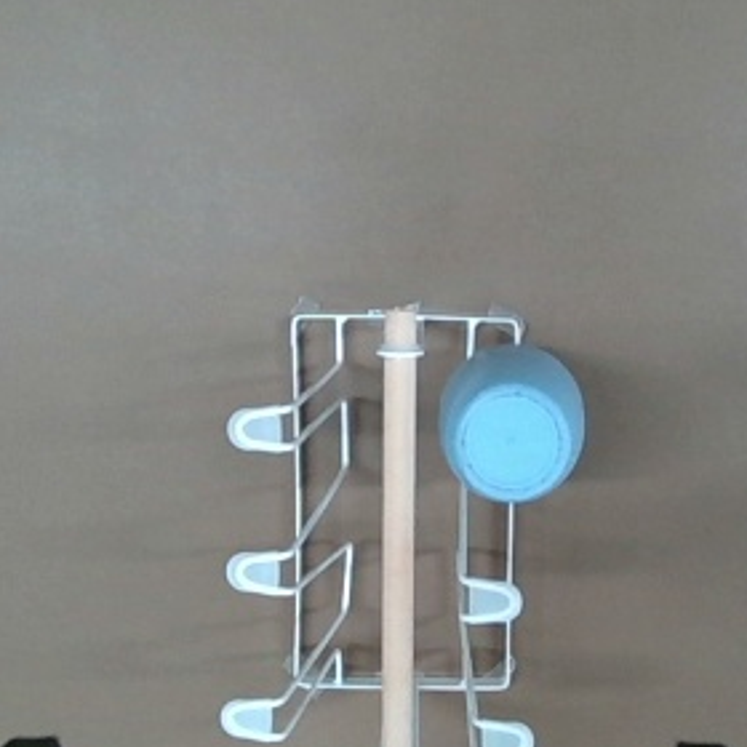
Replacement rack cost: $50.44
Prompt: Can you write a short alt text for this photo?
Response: A blue cup upside down on a white wire rack with a wooden rod down the middle.

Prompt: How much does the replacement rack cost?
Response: $50.44

Prompt: What would you say the width of the cup at <516, 425> is?
Response: 6.4 cm

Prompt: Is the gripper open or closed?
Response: The gripper looks open, with its two dark tips far apart at the bottom corners.

Prompt: what depth is the cup at <516, 425> at
Response: 45.5 cm

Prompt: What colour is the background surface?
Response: The background surface is a greyish brown.

